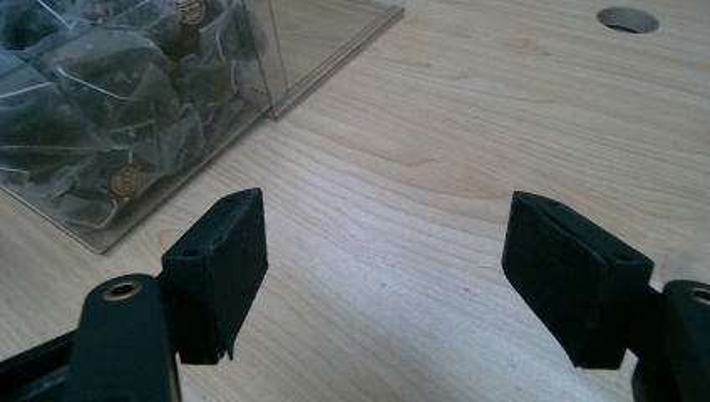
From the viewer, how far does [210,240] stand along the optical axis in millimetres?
73

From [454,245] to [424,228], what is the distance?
0.060 feet

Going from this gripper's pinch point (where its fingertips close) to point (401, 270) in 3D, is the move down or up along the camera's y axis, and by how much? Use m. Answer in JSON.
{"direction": "down", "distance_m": 0.029}

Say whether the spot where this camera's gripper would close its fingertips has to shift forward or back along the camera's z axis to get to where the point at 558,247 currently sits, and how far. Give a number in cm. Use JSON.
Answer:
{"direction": "back", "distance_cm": 3.2}

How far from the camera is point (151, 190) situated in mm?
205

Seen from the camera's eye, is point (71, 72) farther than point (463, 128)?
No

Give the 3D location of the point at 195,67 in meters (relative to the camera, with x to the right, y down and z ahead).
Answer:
(-0.087, -0.072, 0.198)

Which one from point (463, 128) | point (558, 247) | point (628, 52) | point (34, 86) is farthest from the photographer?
point (628, 52)

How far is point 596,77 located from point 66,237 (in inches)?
14.75

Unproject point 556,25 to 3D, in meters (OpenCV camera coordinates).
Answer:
(0.182, -0.157, 0.325)

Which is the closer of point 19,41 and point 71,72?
point 71,72

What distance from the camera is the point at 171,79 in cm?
18.9

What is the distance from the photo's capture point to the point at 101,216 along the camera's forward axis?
0.188 meters

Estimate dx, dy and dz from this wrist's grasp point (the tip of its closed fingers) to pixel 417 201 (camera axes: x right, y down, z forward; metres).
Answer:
(0.028, -0.006, 0.098)

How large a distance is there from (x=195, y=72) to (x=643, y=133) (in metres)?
0.281

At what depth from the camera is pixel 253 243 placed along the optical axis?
93mm

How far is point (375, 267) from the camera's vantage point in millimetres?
186

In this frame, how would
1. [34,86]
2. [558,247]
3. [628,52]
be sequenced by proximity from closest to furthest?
[558,247] → [34,86] → [628,52]

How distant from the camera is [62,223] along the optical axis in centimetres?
17.9

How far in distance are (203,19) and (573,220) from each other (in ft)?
0.637

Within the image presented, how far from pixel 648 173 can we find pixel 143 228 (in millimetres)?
299

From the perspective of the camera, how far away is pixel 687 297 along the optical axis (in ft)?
0.204

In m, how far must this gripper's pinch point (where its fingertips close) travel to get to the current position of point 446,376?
0.085

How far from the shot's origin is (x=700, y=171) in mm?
215

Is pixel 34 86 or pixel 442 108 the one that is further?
pixel 442 108

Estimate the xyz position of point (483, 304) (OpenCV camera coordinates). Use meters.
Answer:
(0.061, 0.049, 0.172)
